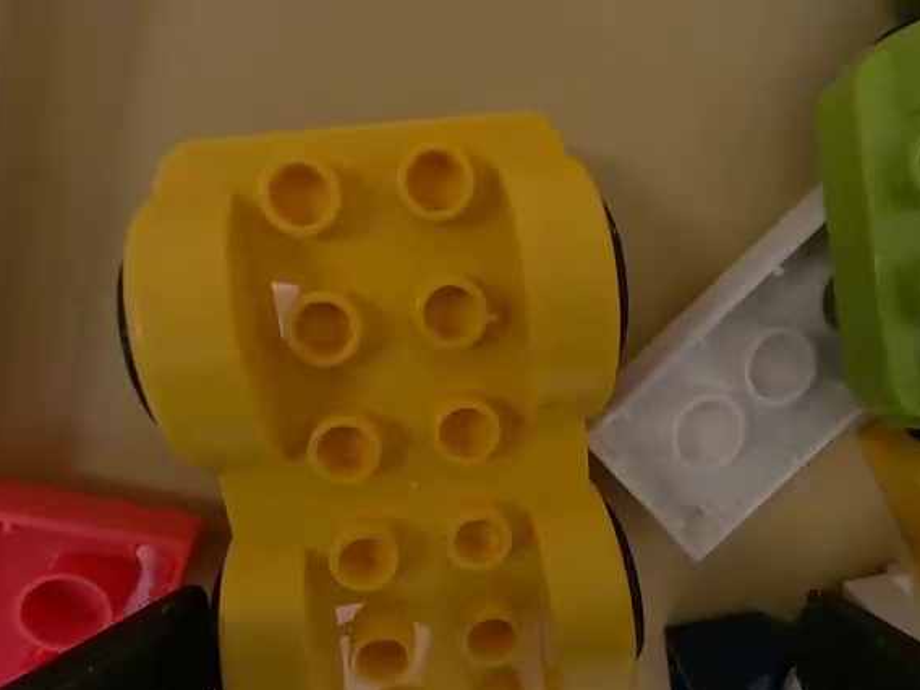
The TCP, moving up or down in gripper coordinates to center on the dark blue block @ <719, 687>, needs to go 2.3 centimetres down.
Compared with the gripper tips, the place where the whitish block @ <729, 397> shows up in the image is higher.
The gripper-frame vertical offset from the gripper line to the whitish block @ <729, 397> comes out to 2.8 centimetres up.
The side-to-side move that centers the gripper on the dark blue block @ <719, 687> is 3.9 centimetres right.
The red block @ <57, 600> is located 6.5 centimetres from the end effector's fingertips.
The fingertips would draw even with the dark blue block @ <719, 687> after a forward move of 0.7 centimetres.
